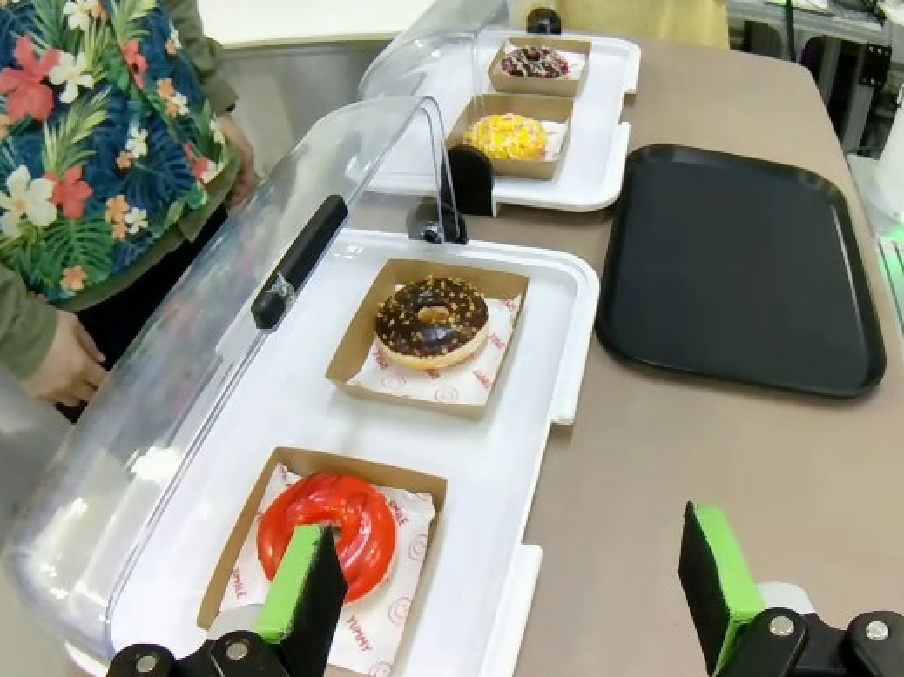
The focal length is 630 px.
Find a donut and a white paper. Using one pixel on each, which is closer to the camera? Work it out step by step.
Donut: at (432, 322), depth ≈ 50.9 cm
White paper: at (375, 622), depth ≈ 37.2 cm
Comparison: 37.2 < 50.9
Answer: white paper
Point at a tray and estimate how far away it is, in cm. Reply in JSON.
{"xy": [734, 268], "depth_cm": 56.6}
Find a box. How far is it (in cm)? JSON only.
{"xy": [544, 108], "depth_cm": 75.9}
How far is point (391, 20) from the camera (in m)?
1.10
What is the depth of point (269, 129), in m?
1.36
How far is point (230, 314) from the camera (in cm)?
30.9
